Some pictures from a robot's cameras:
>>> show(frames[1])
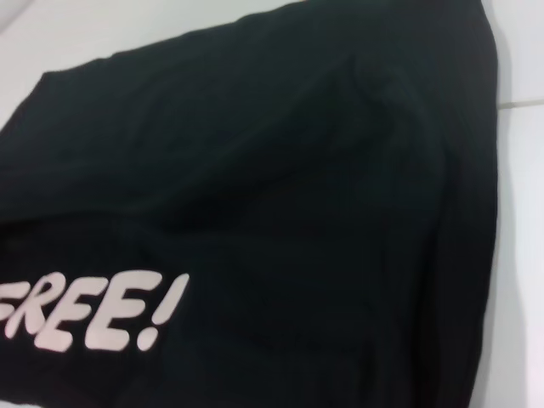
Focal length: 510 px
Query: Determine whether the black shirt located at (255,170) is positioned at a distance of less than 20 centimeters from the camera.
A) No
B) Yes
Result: A
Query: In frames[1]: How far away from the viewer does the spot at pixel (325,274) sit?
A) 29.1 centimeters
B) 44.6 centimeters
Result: A
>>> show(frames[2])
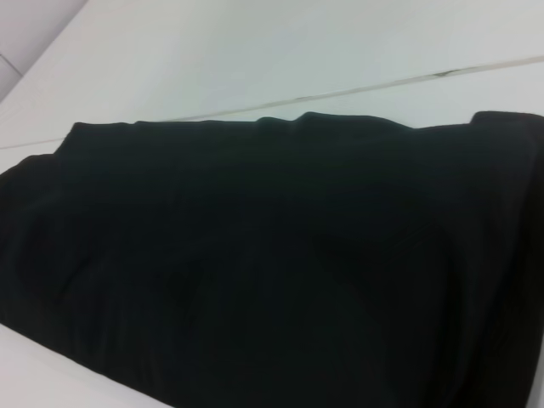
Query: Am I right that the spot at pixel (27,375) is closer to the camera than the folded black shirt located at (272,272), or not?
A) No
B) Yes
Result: A
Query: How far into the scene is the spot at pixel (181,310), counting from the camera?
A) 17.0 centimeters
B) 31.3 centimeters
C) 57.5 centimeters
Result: B
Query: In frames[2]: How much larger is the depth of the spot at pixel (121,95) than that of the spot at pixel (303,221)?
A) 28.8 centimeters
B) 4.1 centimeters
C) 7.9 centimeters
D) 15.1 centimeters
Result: A
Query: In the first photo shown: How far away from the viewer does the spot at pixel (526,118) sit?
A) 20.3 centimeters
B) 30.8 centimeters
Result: B
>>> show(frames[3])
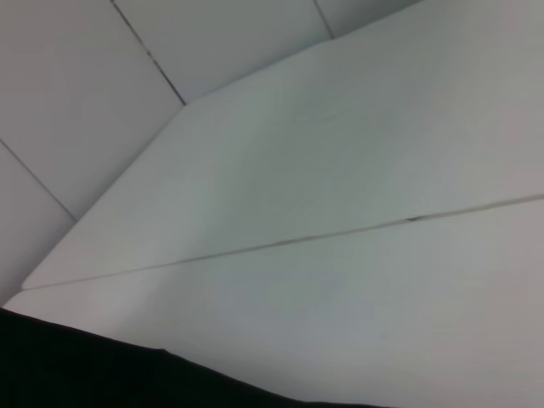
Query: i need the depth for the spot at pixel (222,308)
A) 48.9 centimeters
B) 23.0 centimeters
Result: A
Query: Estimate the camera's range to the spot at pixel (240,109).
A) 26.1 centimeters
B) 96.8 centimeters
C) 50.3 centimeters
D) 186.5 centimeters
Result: B
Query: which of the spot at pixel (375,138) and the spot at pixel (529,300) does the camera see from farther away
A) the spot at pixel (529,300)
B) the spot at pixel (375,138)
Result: B
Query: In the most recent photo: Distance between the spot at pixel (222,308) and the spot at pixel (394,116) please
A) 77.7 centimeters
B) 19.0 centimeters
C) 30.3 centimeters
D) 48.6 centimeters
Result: C
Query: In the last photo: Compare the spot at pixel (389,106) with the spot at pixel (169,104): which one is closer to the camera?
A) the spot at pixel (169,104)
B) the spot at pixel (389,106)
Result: B
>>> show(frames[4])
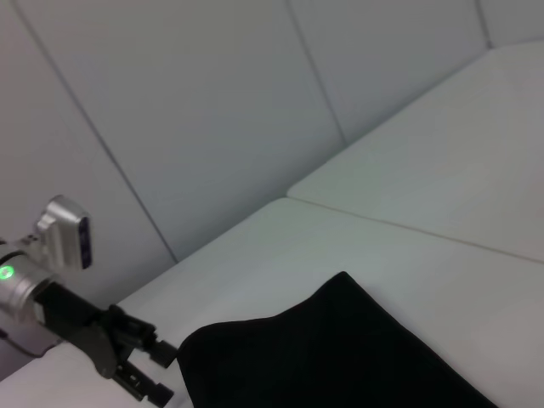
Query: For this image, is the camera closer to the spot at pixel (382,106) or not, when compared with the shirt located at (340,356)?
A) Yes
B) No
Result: B
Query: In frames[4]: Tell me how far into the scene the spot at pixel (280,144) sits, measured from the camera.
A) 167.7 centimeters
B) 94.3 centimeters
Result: B
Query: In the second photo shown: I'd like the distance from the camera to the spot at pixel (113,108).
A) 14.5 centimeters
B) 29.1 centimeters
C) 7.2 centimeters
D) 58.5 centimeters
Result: D
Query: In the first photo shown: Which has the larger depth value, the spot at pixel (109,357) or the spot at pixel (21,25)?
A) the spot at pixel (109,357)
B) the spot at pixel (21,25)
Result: B
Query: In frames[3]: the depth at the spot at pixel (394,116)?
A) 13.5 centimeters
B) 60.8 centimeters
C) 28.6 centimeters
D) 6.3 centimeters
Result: B
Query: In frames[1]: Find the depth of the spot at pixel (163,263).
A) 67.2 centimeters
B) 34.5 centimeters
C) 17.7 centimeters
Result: B
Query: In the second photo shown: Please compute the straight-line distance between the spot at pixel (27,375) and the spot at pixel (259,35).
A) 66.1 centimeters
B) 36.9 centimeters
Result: B
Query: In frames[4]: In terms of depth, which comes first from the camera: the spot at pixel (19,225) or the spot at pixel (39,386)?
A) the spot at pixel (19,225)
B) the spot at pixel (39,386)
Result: B
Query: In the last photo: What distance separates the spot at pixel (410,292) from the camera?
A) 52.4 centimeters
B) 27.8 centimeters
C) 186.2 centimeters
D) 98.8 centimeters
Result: A
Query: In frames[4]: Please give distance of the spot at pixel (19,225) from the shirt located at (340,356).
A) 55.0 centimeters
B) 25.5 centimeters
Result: A
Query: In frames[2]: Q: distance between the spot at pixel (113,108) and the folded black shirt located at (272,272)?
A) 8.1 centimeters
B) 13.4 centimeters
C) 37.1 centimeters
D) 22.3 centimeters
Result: C
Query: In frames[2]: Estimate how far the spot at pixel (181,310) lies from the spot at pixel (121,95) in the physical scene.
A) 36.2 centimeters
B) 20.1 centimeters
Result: A
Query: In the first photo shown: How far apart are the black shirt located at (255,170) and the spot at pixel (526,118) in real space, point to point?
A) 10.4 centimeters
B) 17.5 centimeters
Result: B
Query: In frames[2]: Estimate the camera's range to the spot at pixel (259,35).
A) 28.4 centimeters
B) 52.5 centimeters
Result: B
